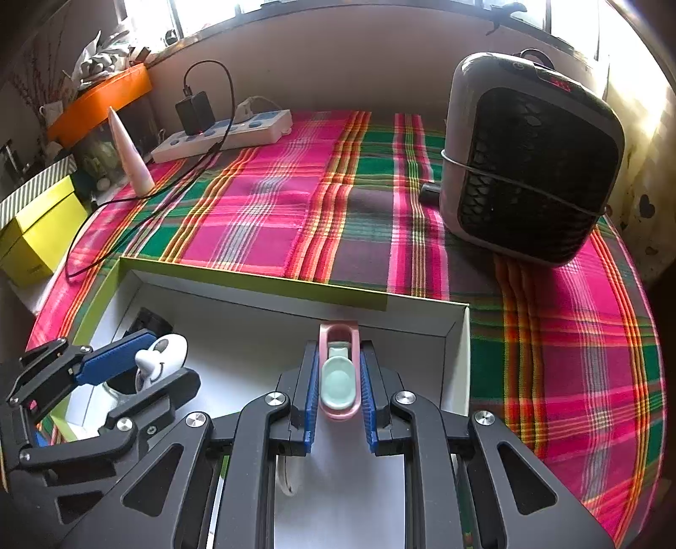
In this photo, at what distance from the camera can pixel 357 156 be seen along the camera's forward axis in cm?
25.2

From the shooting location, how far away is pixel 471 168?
0.392 feet

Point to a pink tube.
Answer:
(131,156)

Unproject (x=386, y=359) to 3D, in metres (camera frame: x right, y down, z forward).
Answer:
(0.026, 0.039, 0.129)

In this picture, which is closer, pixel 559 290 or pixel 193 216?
pixel 559 290

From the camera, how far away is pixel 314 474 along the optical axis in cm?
9.9

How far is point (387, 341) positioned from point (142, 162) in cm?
37.3

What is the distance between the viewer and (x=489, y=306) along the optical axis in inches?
5.53

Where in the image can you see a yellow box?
(38,237)

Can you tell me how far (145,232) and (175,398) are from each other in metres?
0.212

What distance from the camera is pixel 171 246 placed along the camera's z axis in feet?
0.660

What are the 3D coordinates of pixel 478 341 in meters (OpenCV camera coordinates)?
(0.082, 0.033, 0.130)

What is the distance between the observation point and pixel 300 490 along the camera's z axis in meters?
0.094

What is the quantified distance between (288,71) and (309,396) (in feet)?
1.585

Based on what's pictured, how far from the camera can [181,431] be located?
0.058 meters

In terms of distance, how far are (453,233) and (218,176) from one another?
0.255m

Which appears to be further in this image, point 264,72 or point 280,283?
point 264,72

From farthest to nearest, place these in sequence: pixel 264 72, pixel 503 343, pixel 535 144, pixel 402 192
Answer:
pixel 264 72 > pixel 402 192 > pixel 503 343 > pixel 535 144

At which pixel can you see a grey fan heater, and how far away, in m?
(528, 156), 0.096 m

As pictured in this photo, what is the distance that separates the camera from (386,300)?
0.115 m
